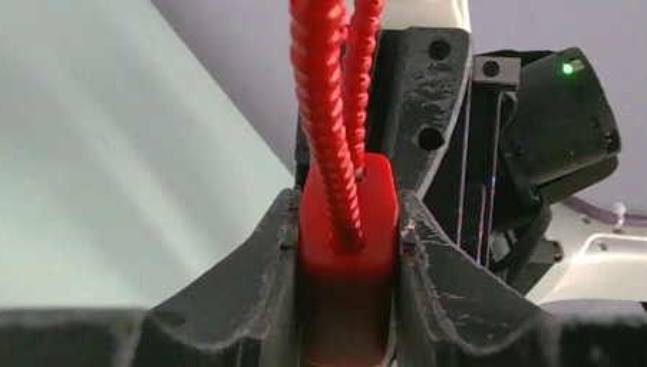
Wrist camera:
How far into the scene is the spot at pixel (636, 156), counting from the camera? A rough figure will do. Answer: Somewhere near 73 cm.
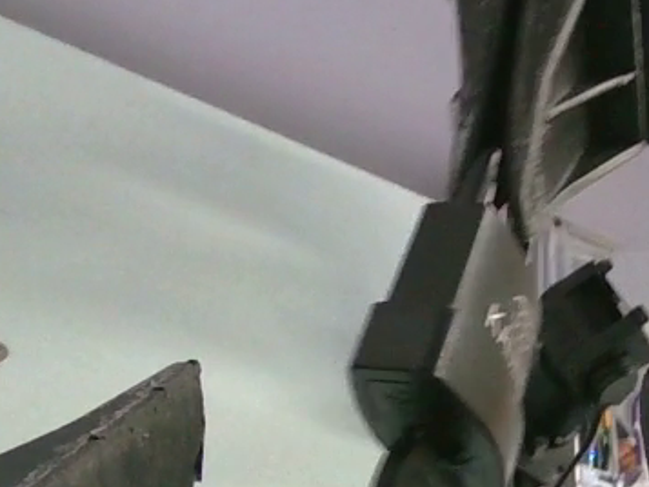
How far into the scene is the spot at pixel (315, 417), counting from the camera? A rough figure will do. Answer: Somewhere near 57 cm.
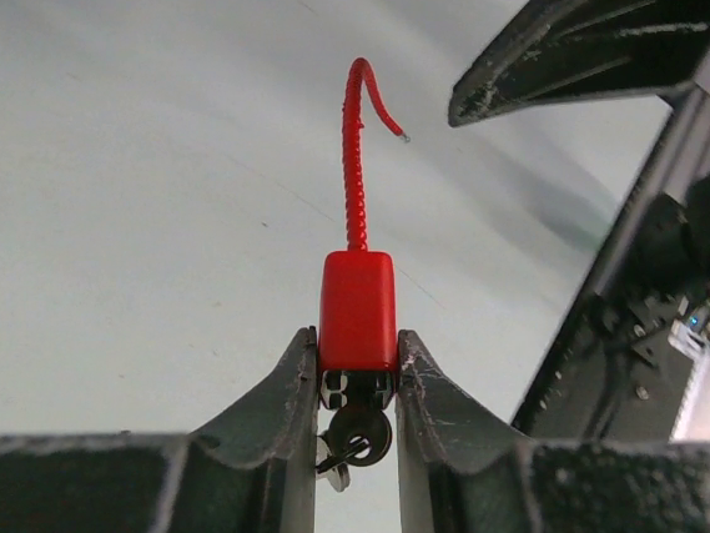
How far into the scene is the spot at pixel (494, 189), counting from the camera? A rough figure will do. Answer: Somewhere near 53 cm.
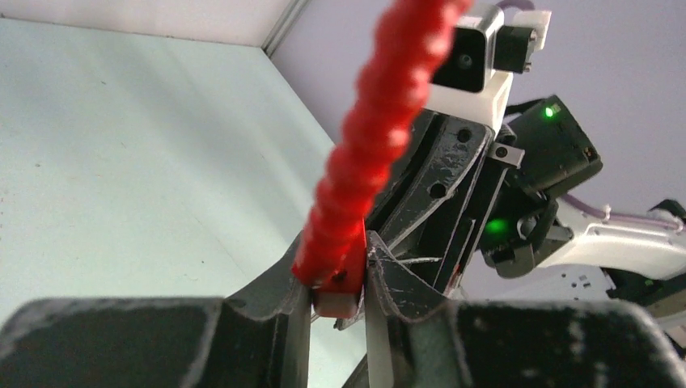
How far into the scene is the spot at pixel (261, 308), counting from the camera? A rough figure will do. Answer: Somewhere near 7 cm.
